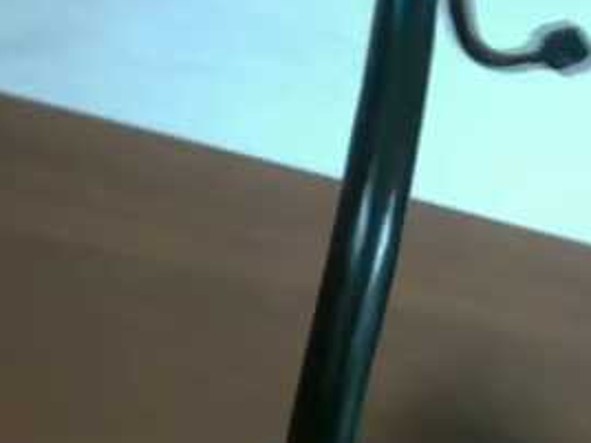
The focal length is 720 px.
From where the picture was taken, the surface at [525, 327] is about 26.0 inches away.
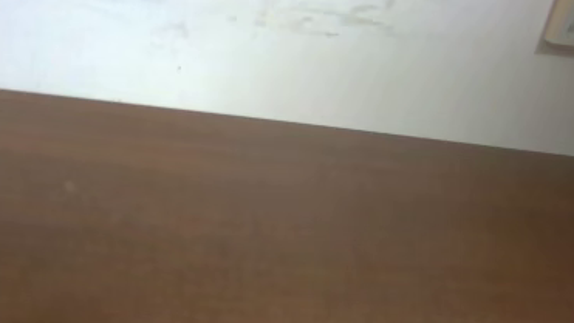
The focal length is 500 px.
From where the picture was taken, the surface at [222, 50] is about 23.1 inches away.
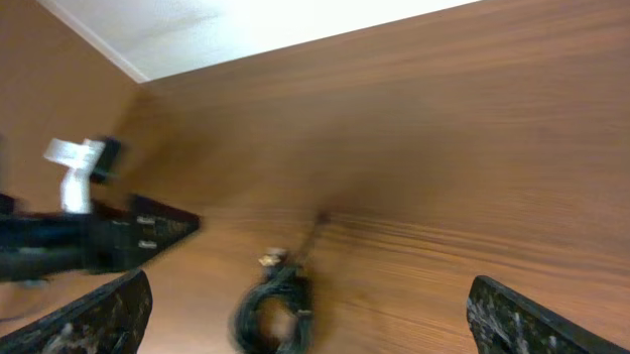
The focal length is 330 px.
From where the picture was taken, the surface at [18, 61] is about 30.6 inches away.
